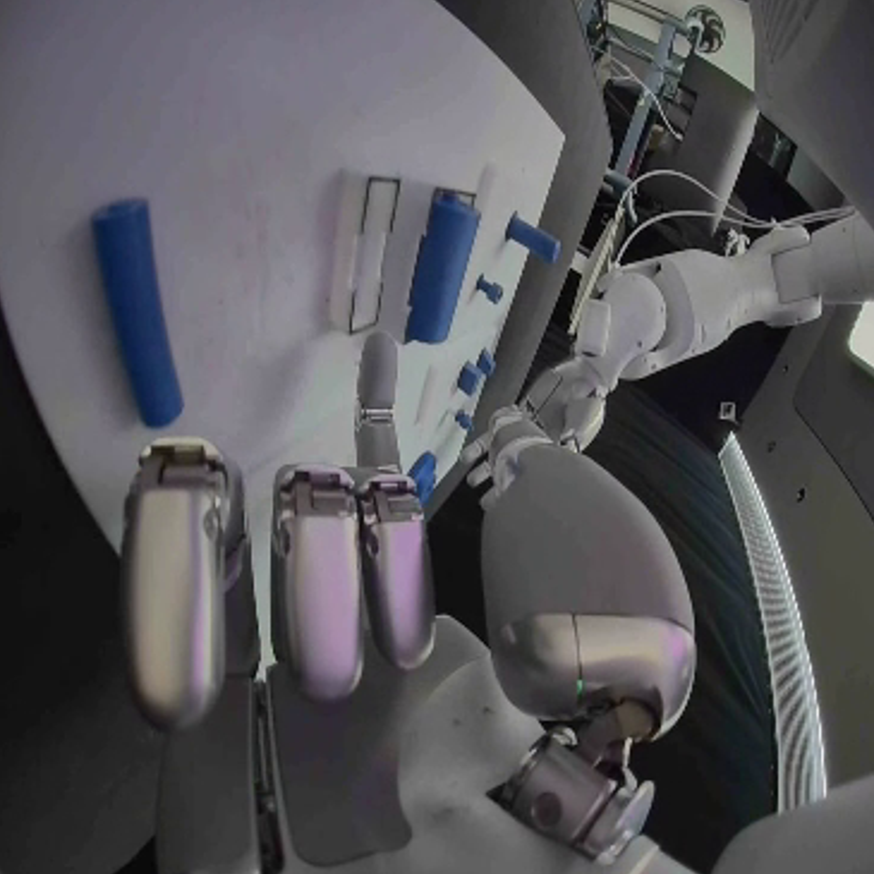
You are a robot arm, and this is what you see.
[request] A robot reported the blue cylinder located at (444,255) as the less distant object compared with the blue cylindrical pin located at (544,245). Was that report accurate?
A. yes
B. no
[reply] A. yes
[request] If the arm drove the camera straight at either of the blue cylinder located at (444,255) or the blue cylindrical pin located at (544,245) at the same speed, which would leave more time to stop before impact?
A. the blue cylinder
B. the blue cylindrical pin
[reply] B. the blue cylindrical pin
